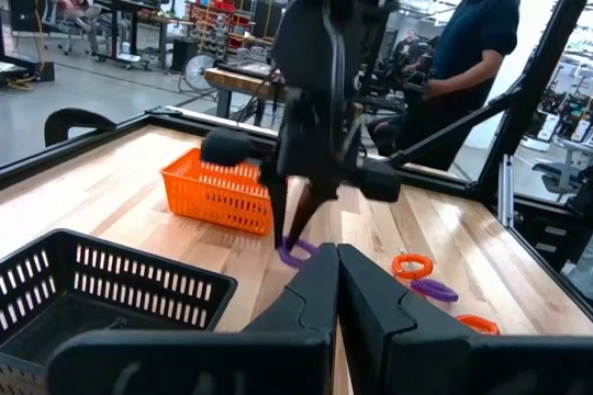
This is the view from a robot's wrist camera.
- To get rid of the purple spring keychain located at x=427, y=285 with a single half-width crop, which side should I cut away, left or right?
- right
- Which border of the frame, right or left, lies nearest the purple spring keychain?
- right
